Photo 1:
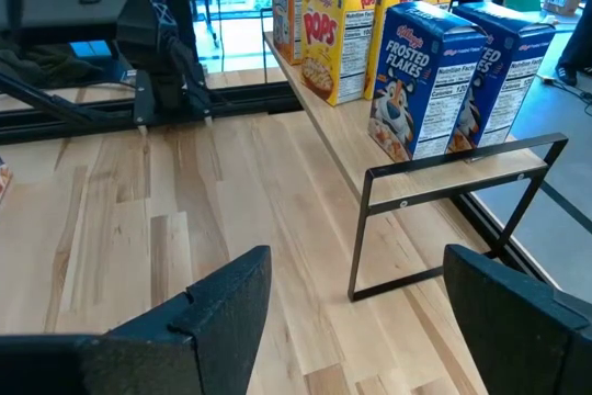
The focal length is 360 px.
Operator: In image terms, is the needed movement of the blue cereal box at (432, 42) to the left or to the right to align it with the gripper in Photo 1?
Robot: Left
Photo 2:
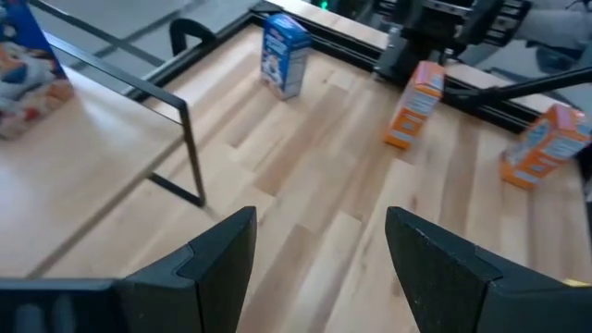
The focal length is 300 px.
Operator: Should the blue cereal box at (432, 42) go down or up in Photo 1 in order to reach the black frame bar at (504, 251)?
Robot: Down
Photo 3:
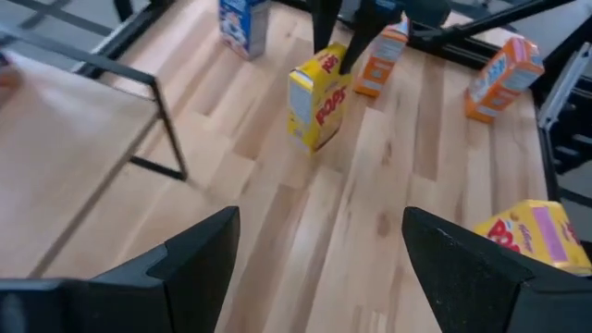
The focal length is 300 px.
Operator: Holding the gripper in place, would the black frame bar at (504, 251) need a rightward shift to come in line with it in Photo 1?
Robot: No
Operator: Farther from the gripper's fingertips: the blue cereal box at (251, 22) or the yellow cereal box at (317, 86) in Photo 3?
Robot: The blue cereal box
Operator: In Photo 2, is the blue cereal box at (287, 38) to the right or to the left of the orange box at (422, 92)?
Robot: Left
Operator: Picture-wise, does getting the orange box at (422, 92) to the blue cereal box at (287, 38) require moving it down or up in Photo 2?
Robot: Up
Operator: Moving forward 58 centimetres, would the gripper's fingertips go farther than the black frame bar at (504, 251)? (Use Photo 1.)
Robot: Yes
